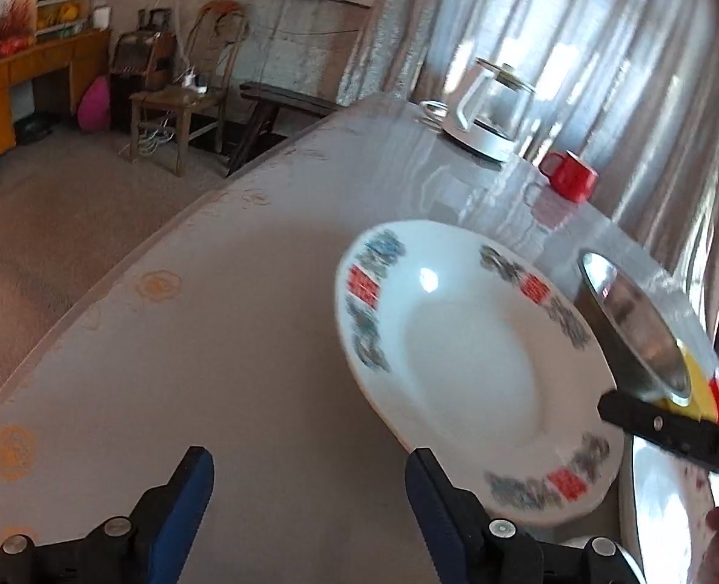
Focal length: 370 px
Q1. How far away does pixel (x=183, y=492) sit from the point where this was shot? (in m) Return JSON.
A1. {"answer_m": 0.073}

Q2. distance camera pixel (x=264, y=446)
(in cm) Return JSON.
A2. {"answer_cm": 14.2}

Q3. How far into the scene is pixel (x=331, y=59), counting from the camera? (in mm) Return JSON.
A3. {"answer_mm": 1718}

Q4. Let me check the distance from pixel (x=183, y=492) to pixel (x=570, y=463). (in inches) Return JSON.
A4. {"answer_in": 7.3}

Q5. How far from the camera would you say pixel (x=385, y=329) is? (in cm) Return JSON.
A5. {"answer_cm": 18.5}

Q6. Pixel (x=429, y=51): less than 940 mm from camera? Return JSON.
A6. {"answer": false}

